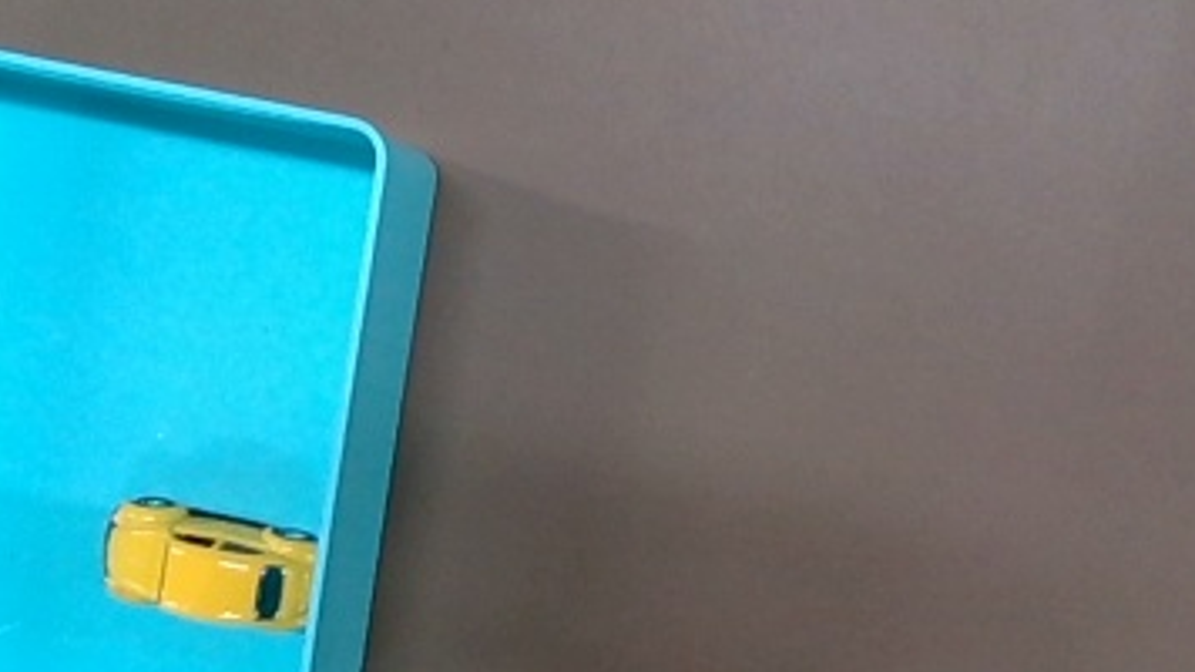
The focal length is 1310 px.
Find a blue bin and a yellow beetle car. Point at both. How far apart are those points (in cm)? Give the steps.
Blue bin: pixel (65, 287), depth ≈ 61.1 cm
Yellow beetle car: pixel (193, 562), depth ≈ 58.4 cm
Offset in the image plane ≈ 14.5 cm
Depth offset = 61.1 − 58.4 = 2.7 cm
Total distance = √(offset in the image plane² + depth offset²) = √(14.5² + 2.7²) = 14.7 cm
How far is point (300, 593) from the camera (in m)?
0.601
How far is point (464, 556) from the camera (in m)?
0.620
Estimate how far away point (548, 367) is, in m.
0.607
